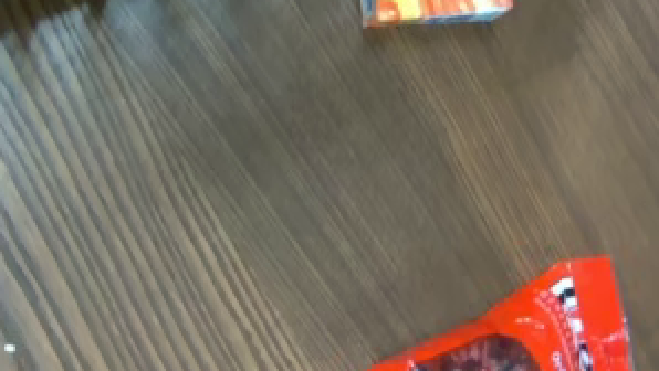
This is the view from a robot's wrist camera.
(1) Is the point at 197,252 less than 800 mm away from where the picture was taken?
Solution: Yep.
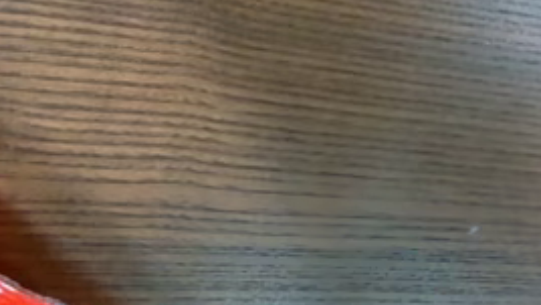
(2) Is the point at 122,17 less than 200 mm away from where the picture was taken?
Solution: Yep.
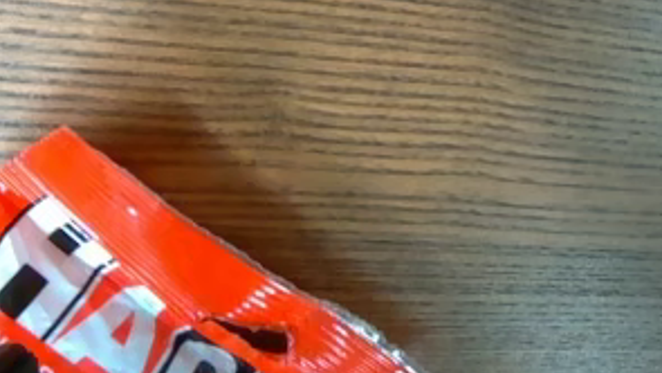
(3) Is the point at 286,133 less than 300 mm away from where the picture was taken?
Solution: Yep.
